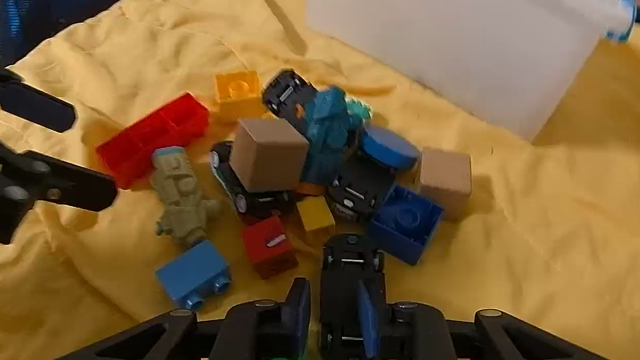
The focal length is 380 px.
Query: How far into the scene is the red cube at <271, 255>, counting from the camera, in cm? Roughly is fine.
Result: 17 centimetres
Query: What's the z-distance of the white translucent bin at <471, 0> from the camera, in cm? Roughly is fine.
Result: 21 centimetres
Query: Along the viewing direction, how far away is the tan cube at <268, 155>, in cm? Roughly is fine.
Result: 18 centimetres
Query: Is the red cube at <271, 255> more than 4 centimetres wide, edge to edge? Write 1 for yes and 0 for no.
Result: 0
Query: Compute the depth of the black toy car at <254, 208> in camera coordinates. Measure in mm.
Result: 184 millimetres
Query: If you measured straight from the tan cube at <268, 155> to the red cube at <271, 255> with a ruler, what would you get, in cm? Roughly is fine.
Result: 5 centimetres
